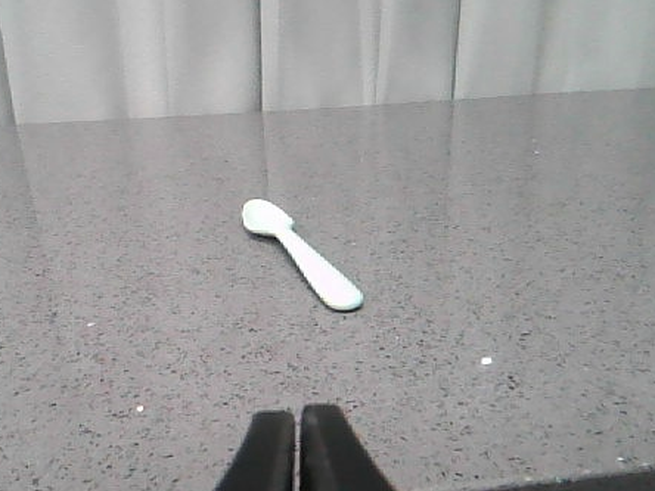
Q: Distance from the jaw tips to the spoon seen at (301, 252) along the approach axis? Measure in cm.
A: About 31.4 centimeters, forward only.
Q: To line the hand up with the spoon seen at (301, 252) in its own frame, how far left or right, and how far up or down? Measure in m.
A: The gripper should go 0.012 meters to the right and 0.079 meters down.
